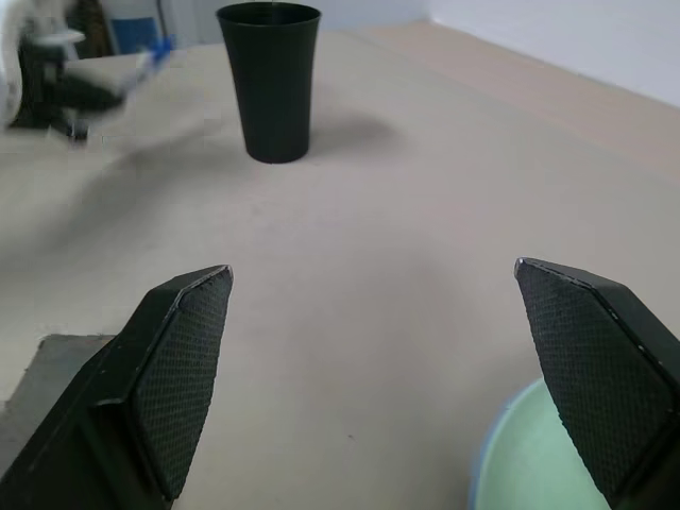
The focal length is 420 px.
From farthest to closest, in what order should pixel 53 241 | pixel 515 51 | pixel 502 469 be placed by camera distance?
pixel 515 51
pixel 53 241
pixel 502 469

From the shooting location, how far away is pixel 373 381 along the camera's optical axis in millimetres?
210

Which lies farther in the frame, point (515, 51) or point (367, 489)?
point (515, 51)

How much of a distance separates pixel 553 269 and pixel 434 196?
10.33 inches

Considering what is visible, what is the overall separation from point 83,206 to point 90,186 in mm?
30

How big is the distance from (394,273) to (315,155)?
171 millimetres

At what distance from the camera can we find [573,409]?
0.254 ft

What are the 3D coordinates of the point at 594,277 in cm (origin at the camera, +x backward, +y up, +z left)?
(-8.0, -0.4, -4.9)

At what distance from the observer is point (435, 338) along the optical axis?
0.756 feet

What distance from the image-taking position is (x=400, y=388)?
0.207m

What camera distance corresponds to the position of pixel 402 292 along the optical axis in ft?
0.845

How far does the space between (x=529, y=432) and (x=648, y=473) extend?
0.405 feet

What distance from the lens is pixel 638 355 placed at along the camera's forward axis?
62 mm

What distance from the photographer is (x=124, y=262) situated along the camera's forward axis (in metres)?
0.277

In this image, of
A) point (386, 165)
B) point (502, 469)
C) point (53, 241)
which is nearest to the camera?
point (502, 469)

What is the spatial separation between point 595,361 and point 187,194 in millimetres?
321

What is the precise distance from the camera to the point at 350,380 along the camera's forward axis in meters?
0.210

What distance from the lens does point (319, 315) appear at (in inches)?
9.60

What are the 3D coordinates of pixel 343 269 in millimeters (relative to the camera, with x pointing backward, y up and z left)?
(-275, -9, -5)

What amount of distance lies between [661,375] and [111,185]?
0.376 meters

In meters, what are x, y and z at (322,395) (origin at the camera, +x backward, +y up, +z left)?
(-0.204, -0.068, 0.007)

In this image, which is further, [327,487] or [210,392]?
[327,487]
